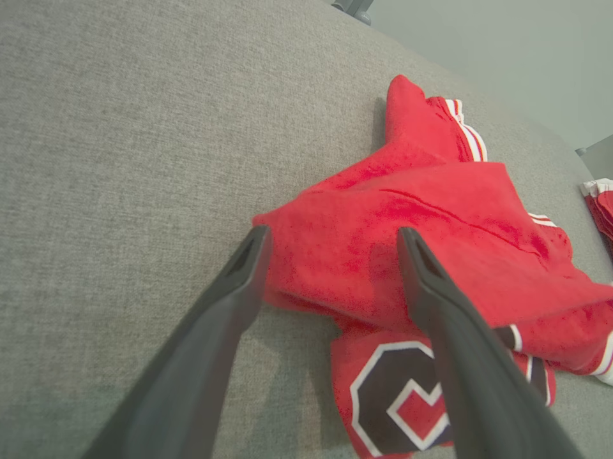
Question: Next, the distance between the spot at pixel (x=142, y=282) and the garment at (x=427, y=224). [m]
Answer: Around 0.121 metres.

Question: Note to self: check how much farther the spot at pixel (x=195, y=74) is from the camera than the garment at (x=427, y=224). [m]
Answer: The spot at pixel (x=195, y=74) is farther by 0.042 metres.

Question: How far does the spot at pixel (x=377, y=398) sit from the spot at pixel (x=195, y=74)? [m]
Answer: It's about 0.186 metres.

Question: What is the depth value of the spot at pixel (x=48, y=259)? [m]
Answer: It's about 0.116 metres away.

Question: At what distance from the camera does the spot at pixel (x=377, y=398) appear? [m]
Answer: I'd say 0.120 metres.

Question: I'd like the distance from the camera to the spot at pixel (x=184, y=303). [m]
Answer: Somewhere near 0.131 metres.

Question: Camera distance of the spot at pixel (x=223, y=64)? [m]
Answer: Roughly 0.187 metres.

